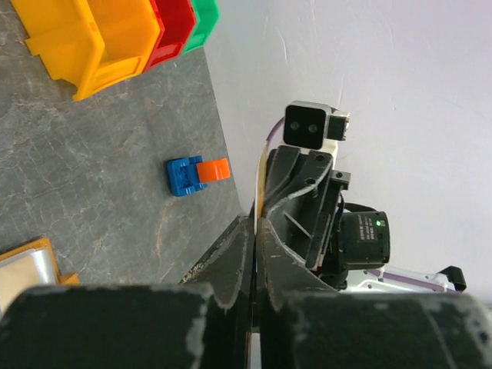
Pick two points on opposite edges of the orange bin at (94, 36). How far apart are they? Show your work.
Real size ≈ 12.7 cm
Opposite edges: (30, 50), (151, 50)
Size in the image = 151 - 30 = 121 px
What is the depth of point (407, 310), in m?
0.032
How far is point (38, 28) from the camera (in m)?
0.303
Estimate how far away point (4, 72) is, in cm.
28.6
